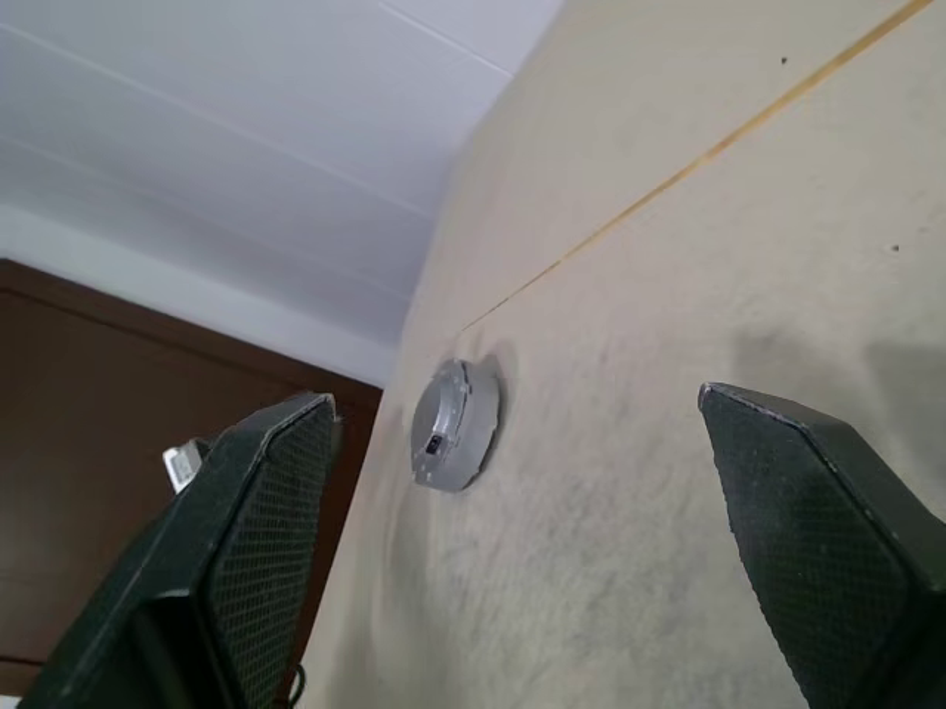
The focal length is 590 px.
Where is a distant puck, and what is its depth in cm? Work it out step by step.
Pixel: (456, 426)
Edges: (438, 489), (470, 362)
Span in the image = sqrt((470 - 438)^2 + (489 - 362)^2) = 131 px
Real span: about 8.8 cm
Distance = focal length * real span / span in the image = 590 * 8.8 / 131 = 39.6 cm
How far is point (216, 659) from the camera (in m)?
0.060
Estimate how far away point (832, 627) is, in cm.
6.8
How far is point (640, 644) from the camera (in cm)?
20.0
